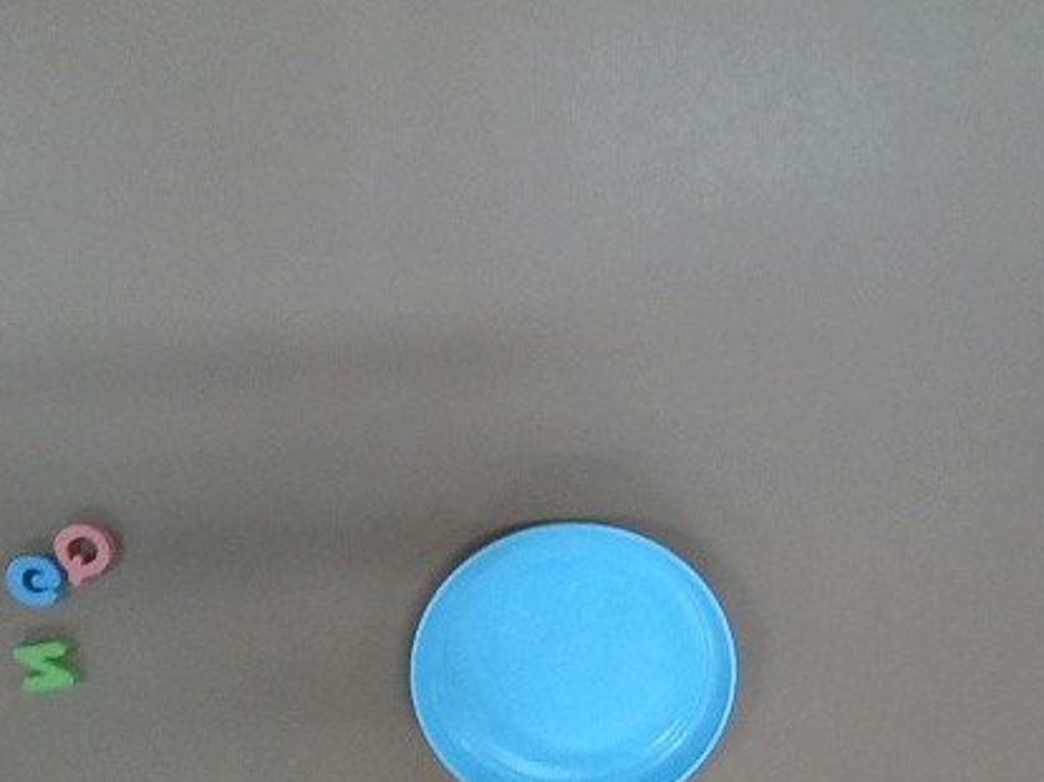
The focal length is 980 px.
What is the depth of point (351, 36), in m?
0.52
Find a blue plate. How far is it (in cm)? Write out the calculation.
Position in the image: (571, 654)
Opposite edges: (412, 672), (735, 672)
Span in pixels = 735 - 412 = 323 px
Physical span ≈ 19.6 cm
Distance = focal length · physical span / span in pixels = 980 · 19.6 / 323 = 59.5 cm
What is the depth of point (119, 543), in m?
0.58
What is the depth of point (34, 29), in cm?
51.2
